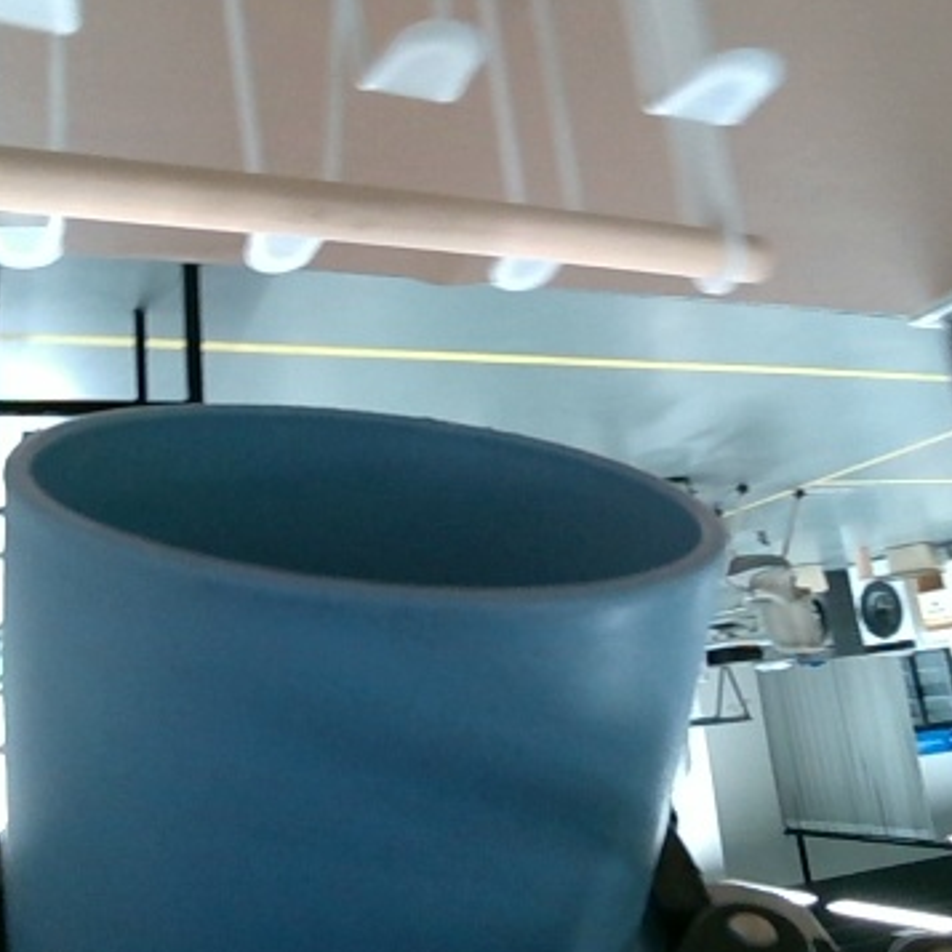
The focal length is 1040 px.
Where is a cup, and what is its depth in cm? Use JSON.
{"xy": [337, 740], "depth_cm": 7.9}
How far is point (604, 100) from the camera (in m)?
0.497
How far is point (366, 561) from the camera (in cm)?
14.5
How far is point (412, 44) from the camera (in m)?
0.200
